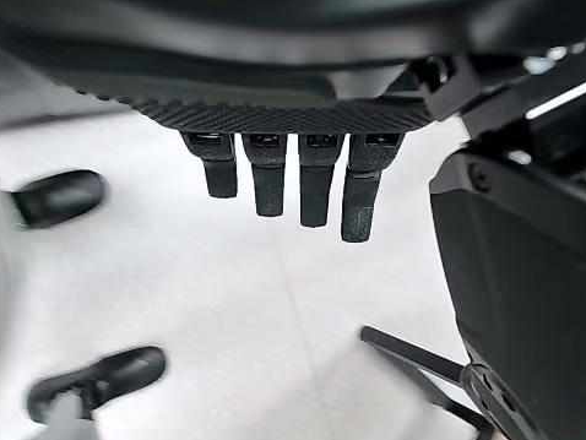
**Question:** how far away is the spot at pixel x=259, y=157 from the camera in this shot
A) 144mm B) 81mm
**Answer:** A)

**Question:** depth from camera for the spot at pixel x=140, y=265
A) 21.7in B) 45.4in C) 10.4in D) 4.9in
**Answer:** A)

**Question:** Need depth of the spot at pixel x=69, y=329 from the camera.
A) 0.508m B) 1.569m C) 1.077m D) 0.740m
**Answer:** A)

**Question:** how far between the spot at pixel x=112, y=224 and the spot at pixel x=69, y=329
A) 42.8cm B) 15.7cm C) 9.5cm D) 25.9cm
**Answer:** B)

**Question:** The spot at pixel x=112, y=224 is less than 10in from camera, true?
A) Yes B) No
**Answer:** B)

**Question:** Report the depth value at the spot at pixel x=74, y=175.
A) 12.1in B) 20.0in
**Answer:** B)

